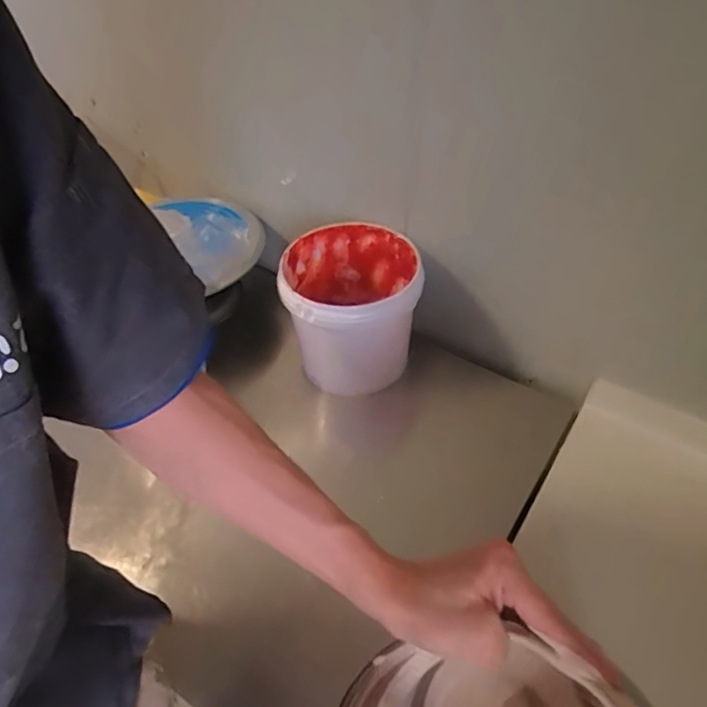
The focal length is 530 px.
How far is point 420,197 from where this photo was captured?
0.78 m

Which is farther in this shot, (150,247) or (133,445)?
(133,445)

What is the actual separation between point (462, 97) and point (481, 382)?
402 mm

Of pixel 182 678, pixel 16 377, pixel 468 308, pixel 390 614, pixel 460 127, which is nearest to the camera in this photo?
pixel 16 377

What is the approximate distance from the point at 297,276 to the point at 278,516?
0.51m

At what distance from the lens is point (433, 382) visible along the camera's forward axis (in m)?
0.83

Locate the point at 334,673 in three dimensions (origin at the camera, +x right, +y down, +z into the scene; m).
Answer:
(-0.021, 0.357, 0.594)

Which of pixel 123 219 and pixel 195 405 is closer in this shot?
pixel 123 219

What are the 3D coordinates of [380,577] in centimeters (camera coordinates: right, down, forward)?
(1.8, 15.1, 35.8)

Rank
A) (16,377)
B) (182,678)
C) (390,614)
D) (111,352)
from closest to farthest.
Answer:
1. (16,377)
2. (111,352)
3. (390,614)
4. (182,678)

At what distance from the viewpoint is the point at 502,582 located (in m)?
0.34

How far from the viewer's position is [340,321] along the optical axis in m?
0.71

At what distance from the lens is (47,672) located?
1.171 ft

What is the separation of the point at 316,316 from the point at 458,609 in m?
0.45

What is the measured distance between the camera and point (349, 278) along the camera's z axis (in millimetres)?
884

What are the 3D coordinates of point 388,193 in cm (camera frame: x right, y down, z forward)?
(5.3, -24.5, 81.3)

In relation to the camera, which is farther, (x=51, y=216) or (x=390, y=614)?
(x=390, y=614)

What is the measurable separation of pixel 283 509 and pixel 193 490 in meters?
0.07

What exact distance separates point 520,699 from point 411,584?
0.792 feet

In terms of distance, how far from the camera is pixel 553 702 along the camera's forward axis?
47.7 cm

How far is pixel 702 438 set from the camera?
71.1 centimetres

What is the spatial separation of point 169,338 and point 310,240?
0.51 metres

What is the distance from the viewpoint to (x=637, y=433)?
75.7 cm
